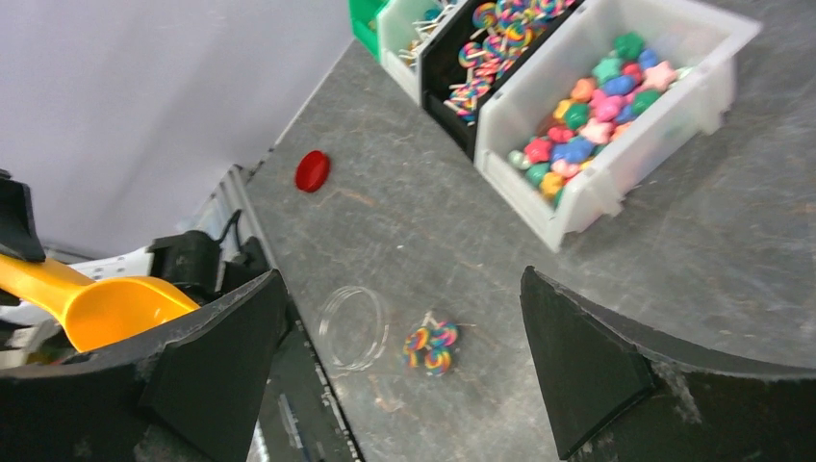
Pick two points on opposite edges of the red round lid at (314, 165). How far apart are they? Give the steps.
True span ≈ 6.2 cm
Opposite edges: (305, 191), (319, 151)
Span in the image = √((319 − 305)² + (191 − 151)²) = 42 px
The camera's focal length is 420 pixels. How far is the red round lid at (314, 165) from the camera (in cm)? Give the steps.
Distance = focal length × true span / span in the image = 420 × 6.2 / 42 = 62.0 cm
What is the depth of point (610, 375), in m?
0.084
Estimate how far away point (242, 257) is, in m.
0.639
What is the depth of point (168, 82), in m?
0.661
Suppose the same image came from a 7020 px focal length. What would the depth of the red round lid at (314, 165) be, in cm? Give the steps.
Distance = focal length × true span / span in the image = 7020 × 6.2 / 42 = 1036.3 cm
